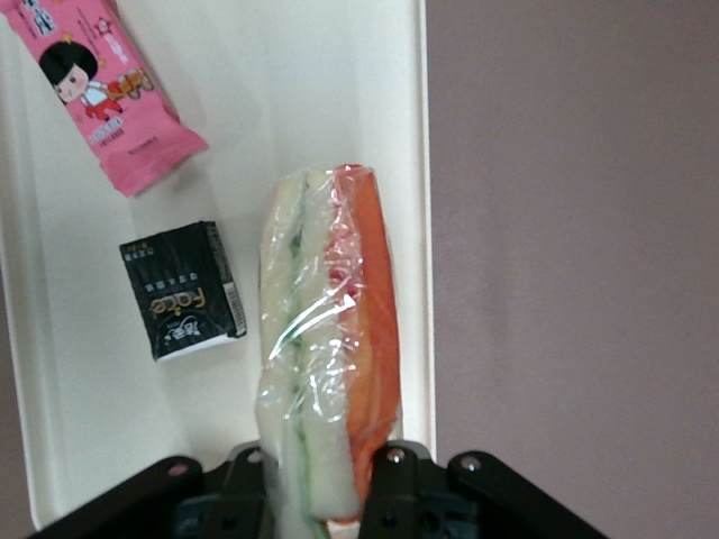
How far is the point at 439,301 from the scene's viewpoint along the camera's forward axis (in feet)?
0.902

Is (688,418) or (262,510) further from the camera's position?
(688,418)

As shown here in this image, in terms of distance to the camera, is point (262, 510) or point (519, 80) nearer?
point (262, 510)

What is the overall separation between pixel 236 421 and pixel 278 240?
19.2cm

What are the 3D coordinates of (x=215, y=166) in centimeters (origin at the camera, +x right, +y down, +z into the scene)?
(-9.3, -6.4, 26.9)

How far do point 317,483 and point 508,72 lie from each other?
0.252m

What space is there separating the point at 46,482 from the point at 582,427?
36.0 centimetres

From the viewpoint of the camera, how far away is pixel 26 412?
0.938ft

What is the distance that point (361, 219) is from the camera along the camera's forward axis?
0.139 m

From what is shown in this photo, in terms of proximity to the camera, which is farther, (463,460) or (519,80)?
(519,80)

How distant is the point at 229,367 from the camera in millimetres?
281

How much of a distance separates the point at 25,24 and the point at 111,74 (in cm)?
5.3

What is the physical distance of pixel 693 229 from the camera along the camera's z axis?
26.8 cm

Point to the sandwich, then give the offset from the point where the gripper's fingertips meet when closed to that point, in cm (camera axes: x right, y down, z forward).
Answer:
(326, 348), offset (-0.1, -3.1, -3.4)

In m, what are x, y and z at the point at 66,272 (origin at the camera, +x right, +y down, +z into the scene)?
(-0.192, 0.001, 0.277)

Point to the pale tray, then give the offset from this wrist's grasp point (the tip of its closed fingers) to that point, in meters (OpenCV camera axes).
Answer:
(66, 372), offset (-0.187, 0.014, 0.128)

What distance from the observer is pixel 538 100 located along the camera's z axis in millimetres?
262

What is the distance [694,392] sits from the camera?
0.912 ft

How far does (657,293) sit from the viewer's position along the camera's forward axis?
0.272 metres
